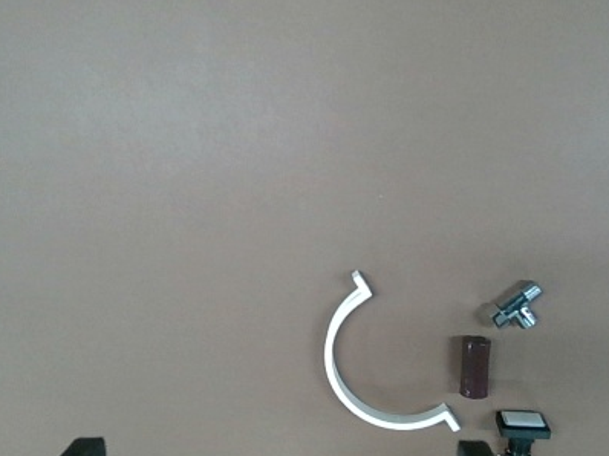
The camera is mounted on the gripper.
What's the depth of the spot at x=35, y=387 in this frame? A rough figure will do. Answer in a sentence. It's 69 centimetres away.
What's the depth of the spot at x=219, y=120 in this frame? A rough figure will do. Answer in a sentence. It's 63 centimetres away.
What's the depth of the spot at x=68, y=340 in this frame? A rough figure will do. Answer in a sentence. It's 68 centimetres away.
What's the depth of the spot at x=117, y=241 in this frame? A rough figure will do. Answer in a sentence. It's 66 centimetres away.
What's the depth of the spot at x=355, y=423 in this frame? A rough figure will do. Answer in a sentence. It's 65 centimetres away.
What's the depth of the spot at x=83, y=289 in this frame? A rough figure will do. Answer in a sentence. It's 67 centimetres away.
